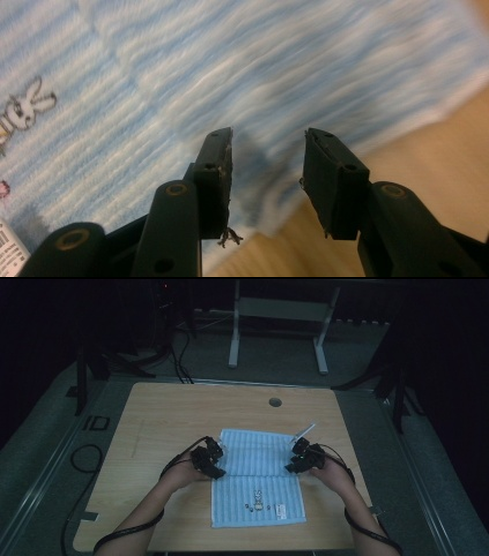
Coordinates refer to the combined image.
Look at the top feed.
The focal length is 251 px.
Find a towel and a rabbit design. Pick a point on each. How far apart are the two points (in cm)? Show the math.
Towel: at (231, 70), depth ~ 13.4 cm
Rabbit design: at (25, 106), depth ~ 13.5 cm
Gap in the image plane ~ 11.3 cm
Depth gap = 13.5 - 13.4 = 0.1 cm
Distance = sqrt(gap in the image plane**2 + depth gap**2) = sqrt(11.3**2 + 0.1**2) = 11.3 cm
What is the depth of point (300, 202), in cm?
12.9
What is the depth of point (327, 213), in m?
0.079
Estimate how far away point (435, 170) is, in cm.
12.8
